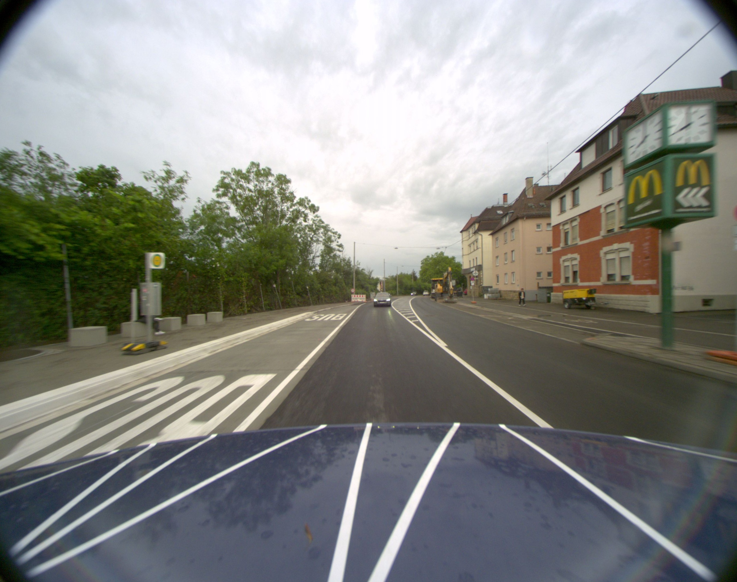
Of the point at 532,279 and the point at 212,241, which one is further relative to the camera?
the point at 532,279

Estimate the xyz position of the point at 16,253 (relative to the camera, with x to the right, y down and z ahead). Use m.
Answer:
(-9.70, -1.10, 7.10)

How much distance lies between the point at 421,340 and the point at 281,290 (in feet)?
62.7

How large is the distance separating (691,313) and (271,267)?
86.9 feet

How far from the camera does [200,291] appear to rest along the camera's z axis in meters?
14.0

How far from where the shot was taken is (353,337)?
9541 millimetres

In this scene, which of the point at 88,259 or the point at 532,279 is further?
the point at 532,279

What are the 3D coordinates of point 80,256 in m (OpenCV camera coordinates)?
(-9.67, -1.26, 8.65)

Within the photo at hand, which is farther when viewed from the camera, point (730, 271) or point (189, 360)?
point (730, 271)

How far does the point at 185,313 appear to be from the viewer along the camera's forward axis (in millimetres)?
13159

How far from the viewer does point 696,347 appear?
688 centimetres

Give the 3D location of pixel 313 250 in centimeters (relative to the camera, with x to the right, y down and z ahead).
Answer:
(-842, -639, 3835)

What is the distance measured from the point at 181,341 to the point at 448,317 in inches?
486

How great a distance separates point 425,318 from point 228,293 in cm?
1248

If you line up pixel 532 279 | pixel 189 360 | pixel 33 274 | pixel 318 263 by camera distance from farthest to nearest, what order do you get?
1. pixel 318 263
2. pixel 532 279
3. pixel 33 274
4. pixel 189 360

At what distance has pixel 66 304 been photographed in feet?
26.9

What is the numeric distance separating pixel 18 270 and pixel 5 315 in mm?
1304

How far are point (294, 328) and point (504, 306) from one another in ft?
59.8

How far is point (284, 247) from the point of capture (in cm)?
2257

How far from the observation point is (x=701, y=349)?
22.1 ft

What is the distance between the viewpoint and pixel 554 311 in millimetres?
17610

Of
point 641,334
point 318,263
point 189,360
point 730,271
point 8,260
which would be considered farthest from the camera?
point 318,263

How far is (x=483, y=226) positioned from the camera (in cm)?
4809
